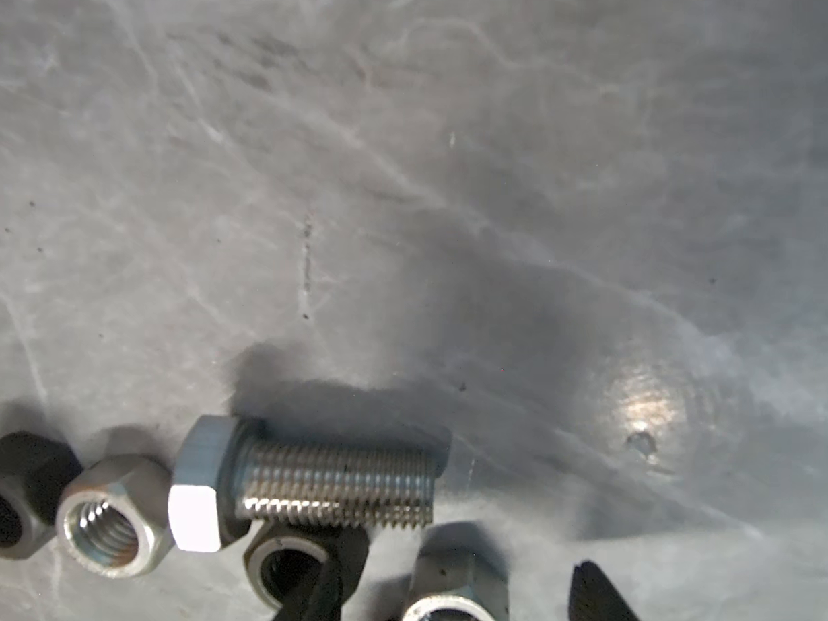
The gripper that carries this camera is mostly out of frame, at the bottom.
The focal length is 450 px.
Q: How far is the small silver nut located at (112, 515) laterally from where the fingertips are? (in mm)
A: 80 mm left
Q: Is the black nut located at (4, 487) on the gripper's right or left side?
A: left
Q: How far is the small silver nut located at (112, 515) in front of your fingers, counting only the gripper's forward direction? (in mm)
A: approximately 17 mm
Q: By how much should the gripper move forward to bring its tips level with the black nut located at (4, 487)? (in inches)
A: approximately 0.5 in
